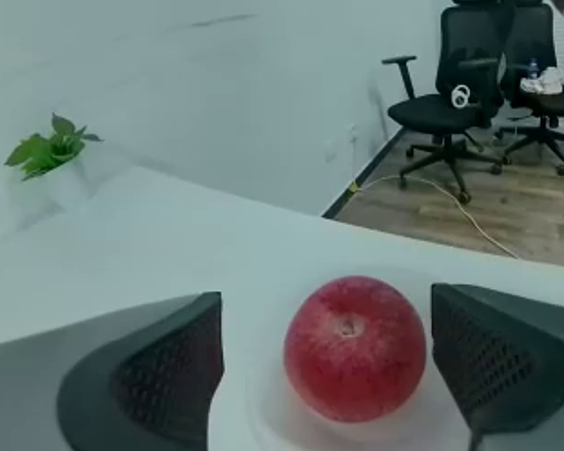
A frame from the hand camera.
Which is further off, the surface at (539, 40) or the surface at (91, 203)? Reply in plain English.
That would be the surface at (539, 40).

distance from camera to the surface at (242, 410)? Give it in millimeters. Reply in plain English.
191 millimeters.

Checking: how far is the surface at (91, 203) from the surface at (448, 84)? Give it in millimeters. Reply in plain English.
My estimate is 1876 millimeters.

